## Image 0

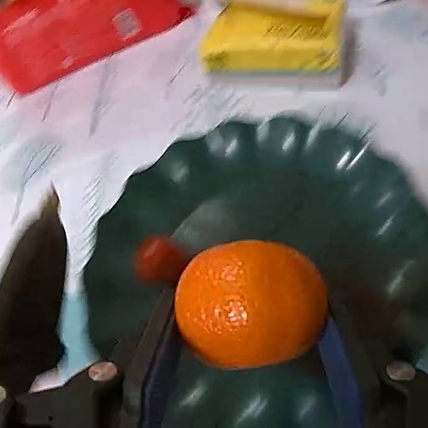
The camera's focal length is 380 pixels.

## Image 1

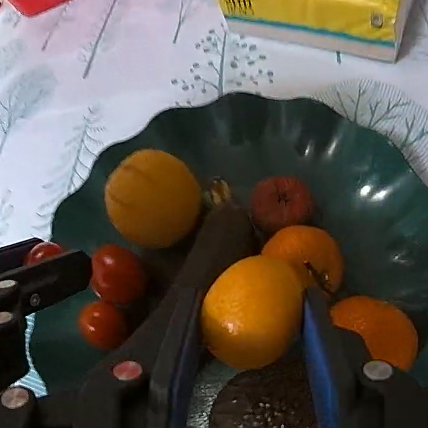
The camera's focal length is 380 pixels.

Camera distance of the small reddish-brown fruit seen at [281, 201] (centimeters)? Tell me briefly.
Maybe 18.3 centimetres.
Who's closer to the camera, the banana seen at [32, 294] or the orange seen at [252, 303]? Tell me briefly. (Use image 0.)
Looks like the orange.
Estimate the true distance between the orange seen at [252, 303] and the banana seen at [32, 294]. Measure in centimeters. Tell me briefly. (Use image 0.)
Around 9.2 centimetres, point to point.
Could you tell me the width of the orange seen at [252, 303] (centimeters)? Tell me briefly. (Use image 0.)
Probably around 4.3 centimetres.
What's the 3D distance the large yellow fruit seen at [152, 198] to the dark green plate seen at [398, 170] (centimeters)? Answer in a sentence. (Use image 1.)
I get 12.2 centimetres.
